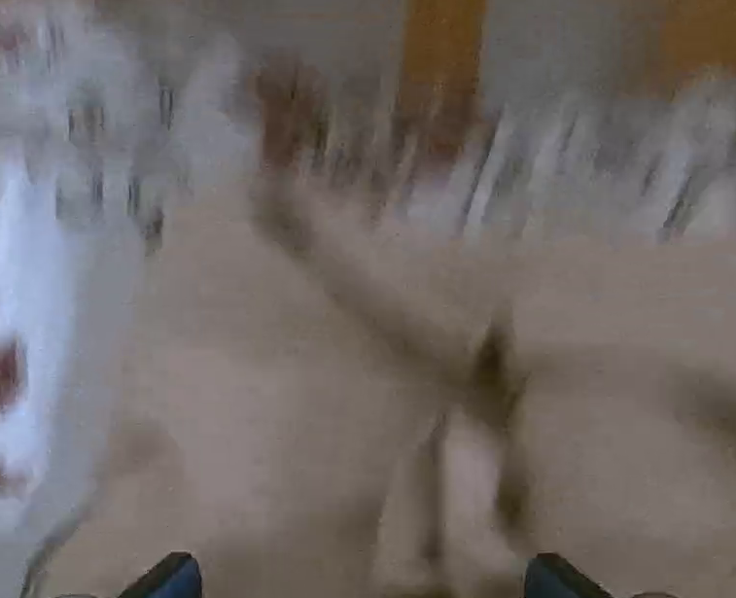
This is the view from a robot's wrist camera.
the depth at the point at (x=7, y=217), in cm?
26.0 centimetres
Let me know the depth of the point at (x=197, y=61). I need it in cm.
37.3 centimetres
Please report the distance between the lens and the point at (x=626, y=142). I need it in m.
0.405 metres
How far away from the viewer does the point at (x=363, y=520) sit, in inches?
7.8 inches
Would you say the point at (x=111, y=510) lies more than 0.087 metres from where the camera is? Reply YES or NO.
YES
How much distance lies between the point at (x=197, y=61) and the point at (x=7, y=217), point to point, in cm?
15.6 centimetres
